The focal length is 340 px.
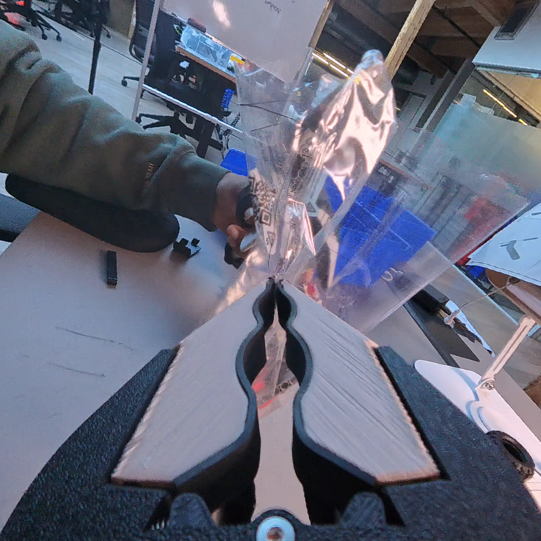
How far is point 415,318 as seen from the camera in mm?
614

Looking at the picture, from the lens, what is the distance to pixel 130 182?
0.401m

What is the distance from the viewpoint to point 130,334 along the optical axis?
0.961ft

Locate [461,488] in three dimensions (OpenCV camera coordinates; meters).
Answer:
(0.035, 0.040, 0.056)

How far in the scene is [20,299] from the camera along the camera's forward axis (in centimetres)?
27.7

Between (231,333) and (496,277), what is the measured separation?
439 millimetres

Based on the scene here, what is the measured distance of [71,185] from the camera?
15.77 inches

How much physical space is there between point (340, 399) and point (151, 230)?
39.0cm

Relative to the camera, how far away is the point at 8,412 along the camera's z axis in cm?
19.9

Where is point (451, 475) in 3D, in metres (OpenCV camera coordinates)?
(0.034, 0.039, 0.058)

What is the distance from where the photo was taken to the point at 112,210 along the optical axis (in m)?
0.421

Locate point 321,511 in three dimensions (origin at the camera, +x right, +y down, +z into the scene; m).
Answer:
(0.036, 0.171, 0.216)

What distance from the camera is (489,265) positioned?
0.426m

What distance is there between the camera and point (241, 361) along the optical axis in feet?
0.293
